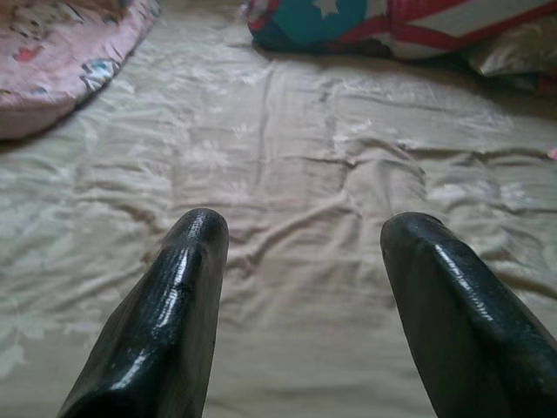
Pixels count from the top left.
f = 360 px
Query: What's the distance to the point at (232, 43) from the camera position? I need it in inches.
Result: 39.3 inches or so.
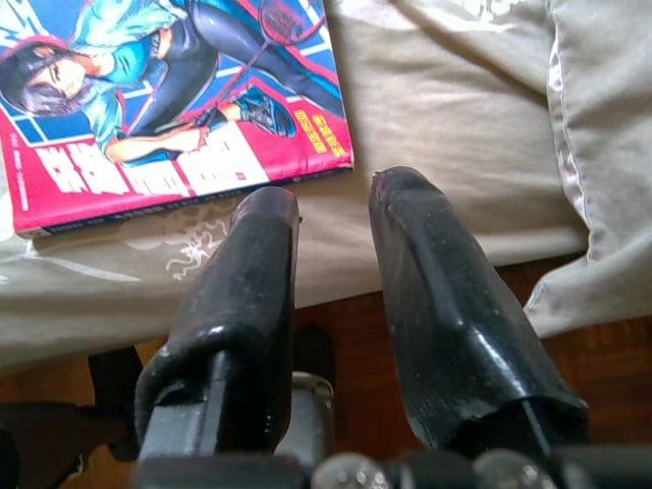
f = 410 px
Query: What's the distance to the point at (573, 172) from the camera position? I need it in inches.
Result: 8.9 inches or so.
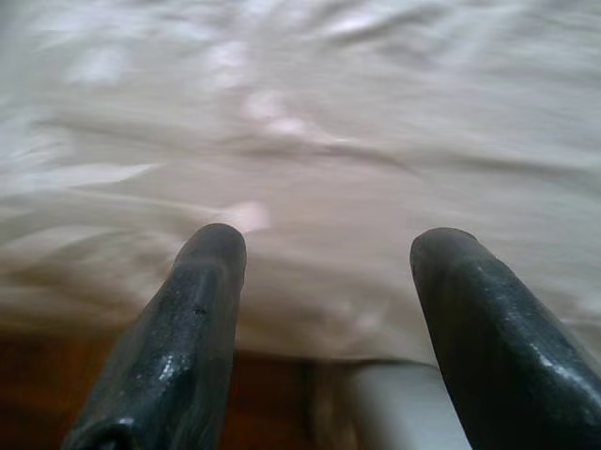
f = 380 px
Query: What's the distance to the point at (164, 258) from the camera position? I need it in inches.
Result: 9.7 inches or so.
